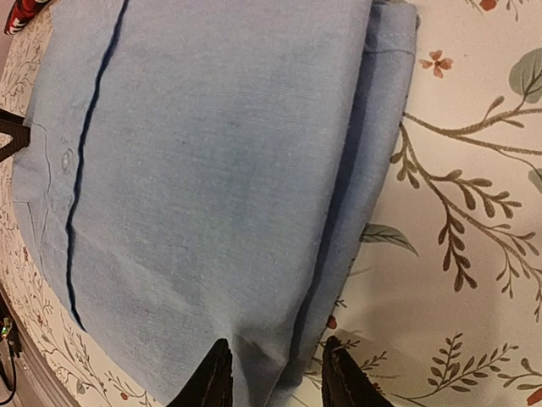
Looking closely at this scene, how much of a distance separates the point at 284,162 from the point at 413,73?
0.056 metres

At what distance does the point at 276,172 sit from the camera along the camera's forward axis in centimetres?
9.8

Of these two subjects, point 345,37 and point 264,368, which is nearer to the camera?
point 345,37

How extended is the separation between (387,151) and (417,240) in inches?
1.22

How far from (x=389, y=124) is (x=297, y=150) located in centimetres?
3.2

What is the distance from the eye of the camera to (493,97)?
0.073 m

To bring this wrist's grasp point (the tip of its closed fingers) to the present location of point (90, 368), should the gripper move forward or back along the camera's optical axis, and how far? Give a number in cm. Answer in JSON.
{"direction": "forward", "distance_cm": 9.0}

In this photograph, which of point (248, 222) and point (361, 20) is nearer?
point (361, 20)

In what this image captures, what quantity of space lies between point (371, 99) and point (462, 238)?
0.055m

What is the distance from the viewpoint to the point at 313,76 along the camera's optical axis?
89 mm

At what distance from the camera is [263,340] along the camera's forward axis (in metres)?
0.100

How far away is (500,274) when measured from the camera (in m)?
0.073

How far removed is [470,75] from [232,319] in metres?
0.127

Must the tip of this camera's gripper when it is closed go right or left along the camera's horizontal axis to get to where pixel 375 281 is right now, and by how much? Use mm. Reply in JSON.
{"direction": "right", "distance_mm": 34}

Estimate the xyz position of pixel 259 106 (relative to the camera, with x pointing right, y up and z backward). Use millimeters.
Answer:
(-5, 35, -102)

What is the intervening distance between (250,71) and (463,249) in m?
0.100

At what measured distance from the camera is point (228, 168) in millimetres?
111

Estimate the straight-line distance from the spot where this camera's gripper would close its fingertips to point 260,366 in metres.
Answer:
0.015

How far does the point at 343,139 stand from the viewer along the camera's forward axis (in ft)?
0.280

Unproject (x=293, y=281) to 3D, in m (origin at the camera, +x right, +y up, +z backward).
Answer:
(0.007, -0.026, -0.093)

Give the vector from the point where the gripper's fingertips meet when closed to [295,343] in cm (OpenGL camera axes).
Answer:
(0.7, -0.3, -1.0)

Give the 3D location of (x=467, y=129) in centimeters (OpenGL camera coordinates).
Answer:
(6.4, 2.4, -7.8)

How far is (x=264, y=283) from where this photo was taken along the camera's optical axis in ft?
0.328

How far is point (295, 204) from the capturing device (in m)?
0.093
